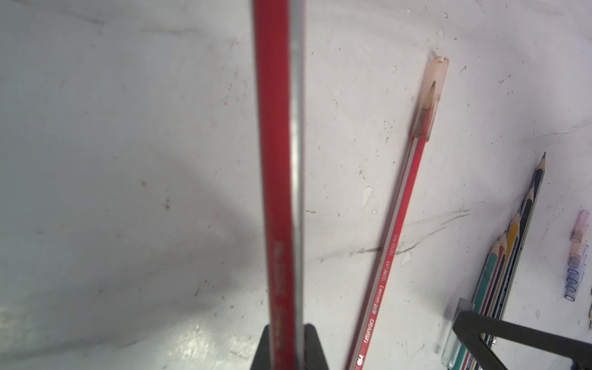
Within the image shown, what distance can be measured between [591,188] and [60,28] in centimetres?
58.9

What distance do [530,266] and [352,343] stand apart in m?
0.264

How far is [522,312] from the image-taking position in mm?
295

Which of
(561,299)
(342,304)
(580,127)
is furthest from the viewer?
(561,299)

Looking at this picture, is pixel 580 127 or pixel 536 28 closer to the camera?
pixel 536 28

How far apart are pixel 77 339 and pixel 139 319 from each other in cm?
1.8

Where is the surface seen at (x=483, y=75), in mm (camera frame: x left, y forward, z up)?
(-136, 197, 74)

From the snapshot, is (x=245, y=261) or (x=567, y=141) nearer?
(x=245, y=261)

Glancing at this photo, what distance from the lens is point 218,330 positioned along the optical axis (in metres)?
0.108

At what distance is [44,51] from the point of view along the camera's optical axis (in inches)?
2.89

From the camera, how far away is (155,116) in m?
0.089

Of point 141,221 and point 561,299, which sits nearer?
point 141,221

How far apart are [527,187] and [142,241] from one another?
329 millimetres

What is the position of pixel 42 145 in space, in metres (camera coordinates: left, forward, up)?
(0.073, 0.075, 0.010)

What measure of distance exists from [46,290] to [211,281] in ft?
0.164

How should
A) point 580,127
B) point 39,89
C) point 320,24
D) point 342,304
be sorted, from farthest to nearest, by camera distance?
point 580,127 > point 342,304 > point 320,24 > point 39,89

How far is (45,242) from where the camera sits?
7.7 centimetres

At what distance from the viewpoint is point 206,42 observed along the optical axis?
0.313ft

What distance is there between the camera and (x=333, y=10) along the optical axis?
0.122m

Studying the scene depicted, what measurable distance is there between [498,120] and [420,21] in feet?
0.379

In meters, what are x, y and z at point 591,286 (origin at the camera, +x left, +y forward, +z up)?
(-0.514, 0.467, -0.166)

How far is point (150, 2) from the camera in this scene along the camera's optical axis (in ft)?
0.280

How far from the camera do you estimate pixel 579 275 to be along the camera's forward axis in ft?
1.235
